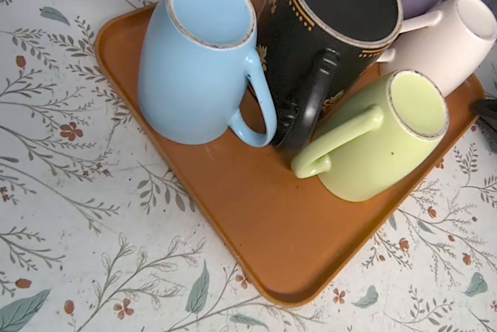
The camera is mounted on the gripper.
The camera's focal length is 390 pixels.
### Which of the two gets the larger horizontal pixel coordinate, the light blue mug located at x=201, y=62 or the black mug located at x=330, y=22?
the black mug

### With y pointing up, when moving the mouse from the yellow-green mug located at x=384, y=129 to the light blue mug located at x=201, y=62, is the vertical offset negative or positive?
positive

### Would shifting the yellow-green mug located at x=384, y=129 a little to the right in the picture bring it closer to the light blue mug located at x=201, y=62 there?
no

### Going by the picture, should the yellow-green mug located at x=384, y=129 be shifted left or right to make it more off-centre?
right

